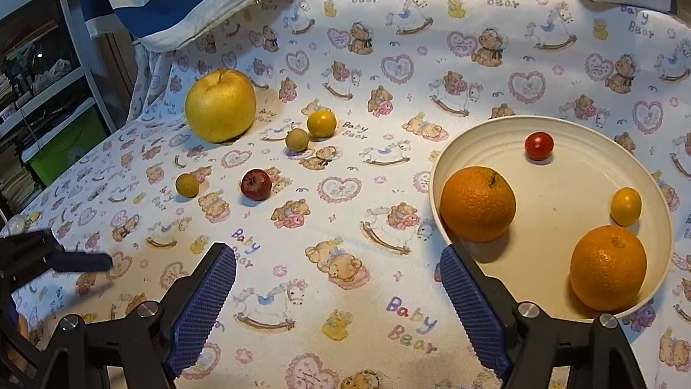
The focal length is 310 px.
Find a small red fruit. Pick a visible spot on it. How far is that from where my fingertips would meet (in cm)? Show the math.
Where the fingertips would meet: at (341, 248), depth: about 12.9 cm
Small red fruit: at (256, 183), depth: about 24.5 cm
Ahead = object depth - fingertip depth = 24.5 - 12.9 = 11.6 cm
Right of the fingertips: about -6.8 cm
Down from the fingertips: about -2.0 cm
Total distance = sqrt(ahead^2 + right^2 + down^2) = sqrt(11.6^2 + (-6.8)^2 + (-2.0)^2) = 13.6 cm
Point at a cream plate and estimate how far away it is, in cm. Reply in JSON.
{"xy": [564, 192], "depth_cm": 18.7}
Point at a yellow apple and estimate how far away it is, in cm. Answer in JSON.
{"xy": [220, 104], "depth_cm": 30.9}
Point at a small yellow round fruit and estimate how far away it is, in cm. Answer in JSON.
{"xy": [323, 122], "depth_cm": 30.5}
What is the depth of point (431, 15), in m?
0.245
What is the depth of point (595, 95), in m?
0.196
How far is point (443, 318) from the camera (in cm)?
14.7
